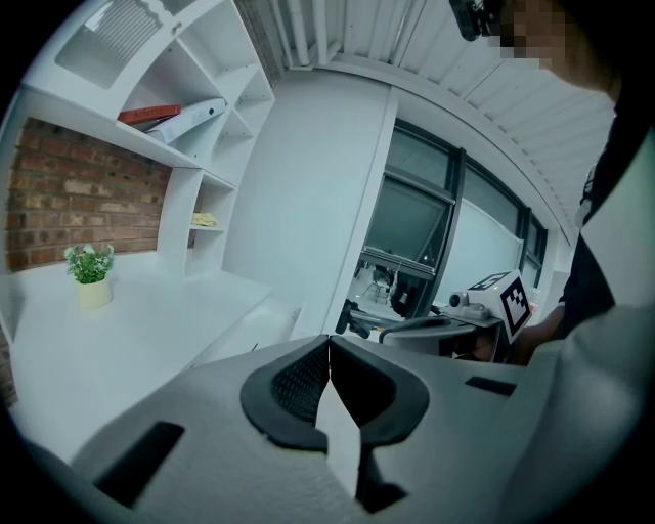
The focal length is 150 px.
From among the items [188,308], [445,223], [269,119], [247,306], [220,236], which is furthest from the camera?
[445,223]

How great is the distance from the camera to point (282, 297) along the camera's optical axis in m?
1.162

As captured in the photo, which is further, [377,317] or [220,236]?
[377,317]

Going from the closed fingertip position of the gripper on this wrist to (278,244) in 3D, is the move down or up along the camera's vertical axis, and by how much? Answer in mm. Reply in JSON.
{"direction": "up", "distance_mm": 166}

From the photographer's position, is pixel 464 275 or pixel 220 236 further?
pixel 464 275

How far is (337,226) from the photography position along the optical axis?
110.2 centimetres

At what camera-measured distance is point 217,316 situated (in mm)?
453

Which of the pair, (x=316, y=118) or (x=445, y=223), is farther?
(x=445, y=223)

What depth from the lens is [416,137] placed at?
1.355m

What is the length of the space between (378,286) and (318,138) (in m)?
1.463

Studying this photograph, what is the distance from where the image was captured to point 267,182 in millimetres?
1059

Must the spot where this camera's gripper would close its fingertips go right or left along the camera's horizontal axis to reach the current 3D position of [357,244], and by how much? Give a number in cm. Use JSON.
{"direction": "right", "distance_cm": 22.1}

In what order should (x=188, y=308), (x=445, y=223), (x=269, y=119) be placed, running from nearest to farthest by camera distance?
(x=188, y=308), (x=269, y=119), (x=445, y=223)

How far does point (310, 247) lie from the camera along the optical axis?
1.117 metres

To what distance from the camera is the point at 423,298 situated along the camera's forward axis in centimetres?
148.9

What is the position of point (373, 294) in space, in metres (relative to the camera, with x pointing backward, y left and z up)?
(-1.582, -0.496, -0.372)

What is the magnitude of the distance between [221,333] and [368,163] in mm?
1324

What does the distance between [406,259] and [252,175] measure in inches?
60.35

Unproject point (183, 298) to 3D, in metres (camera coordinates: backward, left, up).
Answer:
(-0.453, 0.538, -0.148)

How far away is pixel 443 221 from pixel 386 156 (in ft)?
3.105

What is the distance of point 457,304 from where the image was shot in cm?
17.0

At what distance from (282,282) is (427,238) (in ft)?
4.962

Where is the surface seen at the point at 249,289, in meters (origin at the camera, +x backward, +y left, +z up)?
(-0.752, 0.402, -0.156)

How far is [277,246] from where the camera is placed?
111.5 centimetres

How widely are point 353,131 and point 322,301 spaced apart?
136.8 centimetres

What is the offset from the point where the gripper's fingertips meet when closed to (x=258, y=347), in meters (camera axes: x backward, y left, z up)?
(-0.429, 0.277, -0.298)

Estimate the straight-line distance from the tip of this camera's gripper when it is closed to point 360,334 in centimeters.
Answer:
130.2
